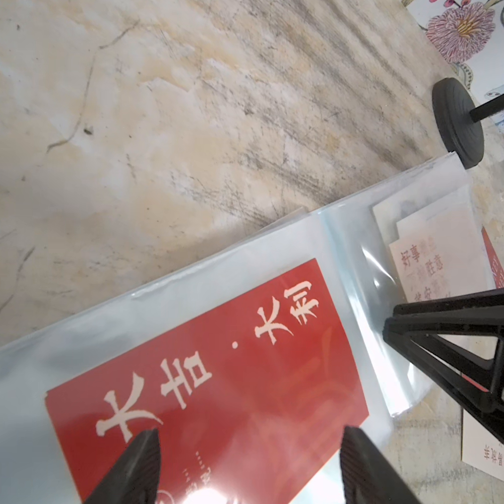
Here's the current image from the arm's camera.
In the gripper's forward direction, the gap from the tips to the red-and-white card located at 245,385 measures 4.9 centimetres.
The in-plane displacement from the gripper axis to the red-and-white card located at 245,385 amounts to 0.3 centimetres to the left and 2.9 centimetres down.
